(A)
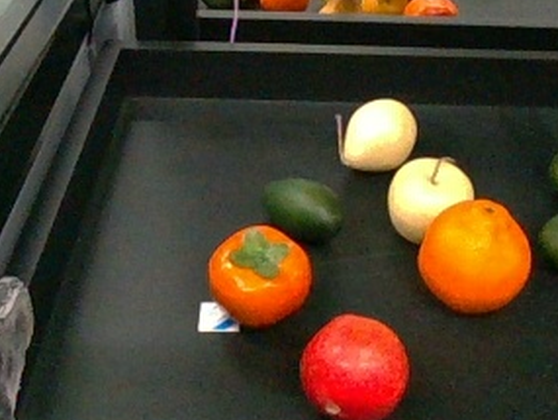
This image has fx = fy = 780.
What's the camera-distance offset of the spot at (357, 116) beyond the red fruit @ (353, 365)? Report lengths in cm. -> Approx. 30.2 cm
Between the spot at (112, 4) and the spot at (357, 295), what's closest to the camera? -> The spot at (357, 295)
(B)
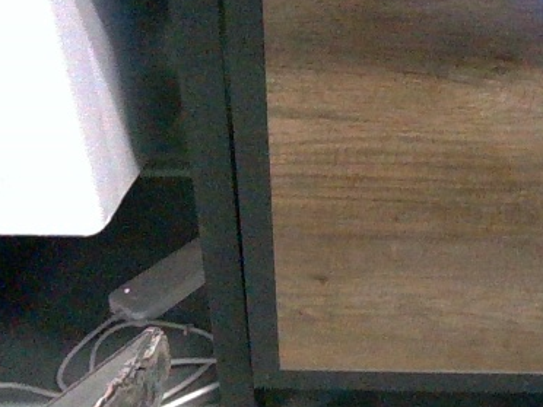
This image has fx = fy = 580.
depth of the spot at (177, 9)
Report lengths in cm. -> Approx. 44.8 cm
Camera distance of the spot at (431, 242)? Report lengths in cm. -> Approx. 51.4 cm
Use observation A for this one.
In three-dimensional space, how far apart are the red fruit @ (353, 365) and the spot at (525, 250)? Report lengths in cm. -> Approx. 21.2 cm
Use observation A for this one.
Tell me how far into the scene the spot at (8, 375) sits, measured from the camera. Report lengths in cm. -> Approx. 9.5 cm
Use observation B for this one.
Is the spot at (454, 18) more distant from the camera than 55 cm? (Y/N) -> N
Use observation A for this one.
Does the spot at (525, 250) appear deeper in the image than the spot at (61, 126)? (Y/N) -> N
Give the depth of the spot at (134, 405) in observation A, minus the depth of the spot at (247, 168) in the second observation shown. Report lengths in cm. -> 12.2 cm
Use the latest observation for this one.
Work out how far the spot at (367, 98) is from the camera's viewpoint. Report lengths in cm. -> Approx. 45.2 cm
